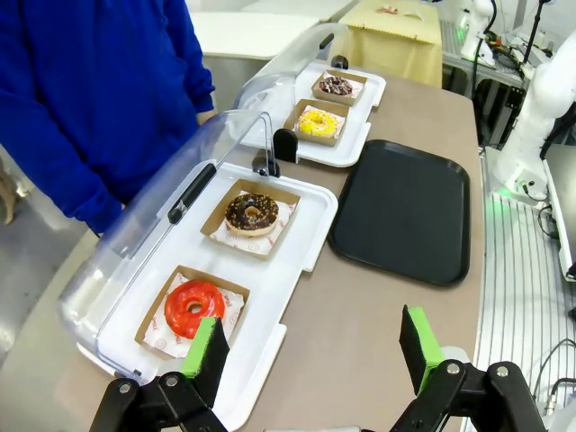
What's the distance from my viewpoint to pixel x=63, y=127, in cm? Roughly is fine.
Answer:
47 centimeters
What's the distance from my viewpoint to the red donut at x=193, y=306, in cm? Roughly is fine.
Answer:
46 centimeters
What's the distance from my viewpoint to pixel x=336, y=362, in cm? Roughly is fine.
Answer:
44 centimeters
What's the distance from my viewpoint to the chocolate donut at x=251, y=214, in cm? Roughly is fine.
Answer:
57 centimeters
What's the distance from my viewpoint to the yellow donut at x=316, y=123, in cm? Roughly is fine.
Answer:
74 centimeters
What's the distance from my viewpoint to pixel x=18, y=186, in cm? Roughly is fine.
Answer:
186 centimeters
